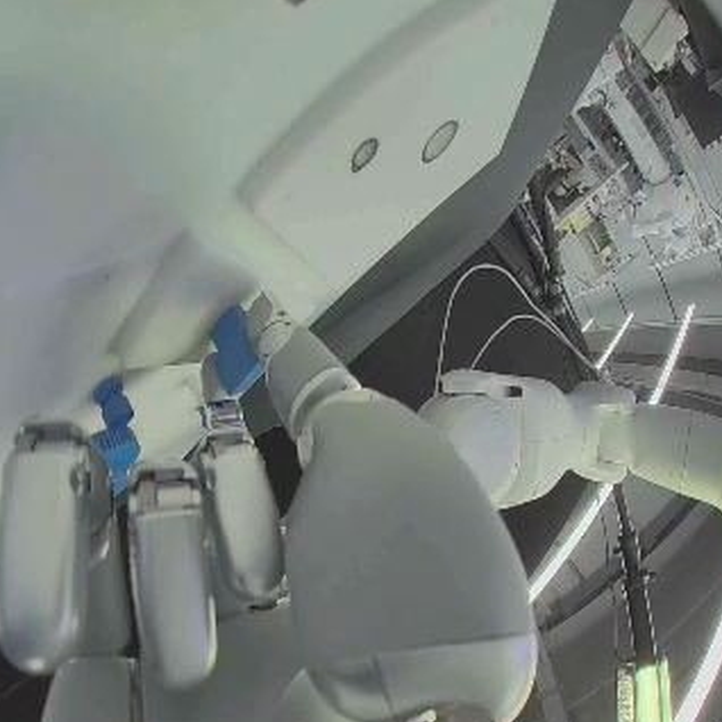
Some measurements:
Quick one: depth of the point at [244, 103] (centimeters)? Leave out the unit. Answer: 6.6
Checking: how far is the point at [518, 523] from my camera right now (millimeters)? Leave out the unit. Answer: 1141
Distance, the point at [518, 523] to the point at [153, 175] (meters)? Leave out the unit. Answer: 1.415
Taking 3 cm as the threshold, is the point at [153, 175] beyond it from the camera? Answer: yes
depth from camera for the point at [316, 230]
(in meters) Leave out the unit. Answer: 0.132
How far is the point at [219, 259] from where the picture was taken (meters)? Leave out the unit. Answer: 0.103
